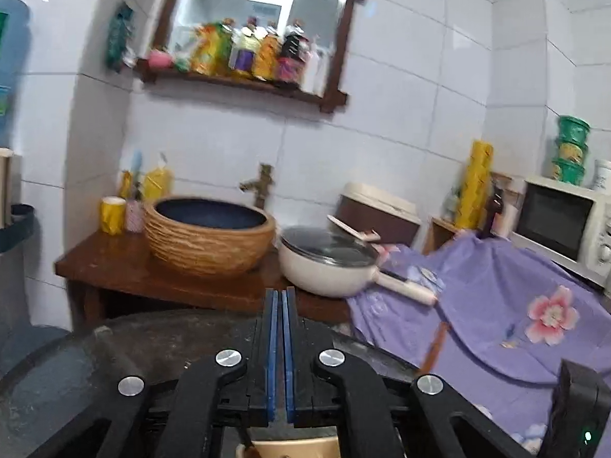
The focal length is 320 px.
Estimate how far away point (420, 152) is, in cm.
119.4
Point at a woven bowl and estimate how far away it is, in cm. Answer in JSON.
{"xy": [203, 237], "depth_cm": 72.2}
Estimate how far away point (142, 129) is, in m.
1.050
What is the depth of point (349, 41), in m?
1.059
